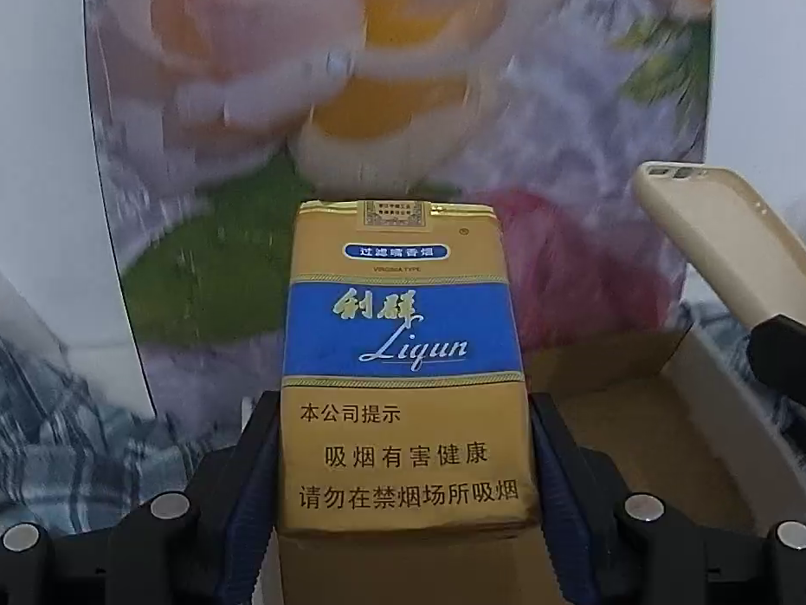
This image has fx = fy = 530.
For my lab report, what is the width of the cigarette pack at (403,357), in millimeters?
51
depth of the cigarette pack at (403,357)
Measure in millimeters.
113
